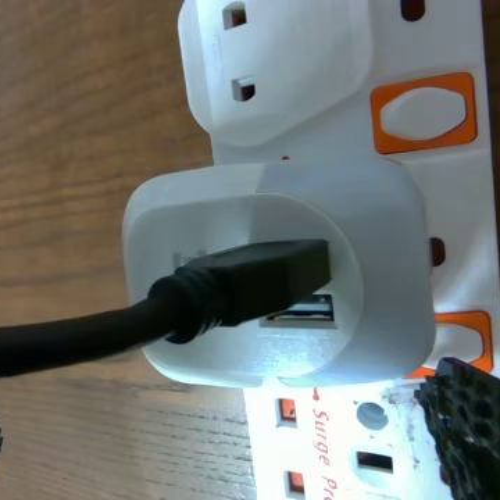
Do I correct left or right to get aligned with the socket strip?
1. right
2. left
1.
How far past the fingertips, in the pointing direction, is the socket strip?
1.7 centimeters
